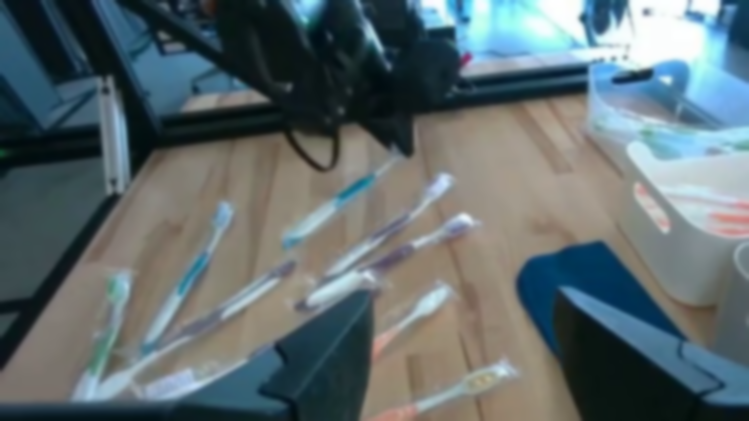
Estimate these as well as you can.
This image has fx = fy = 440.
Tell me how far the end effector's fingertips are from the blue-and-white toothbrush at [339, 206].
Close to 39.7 cm.
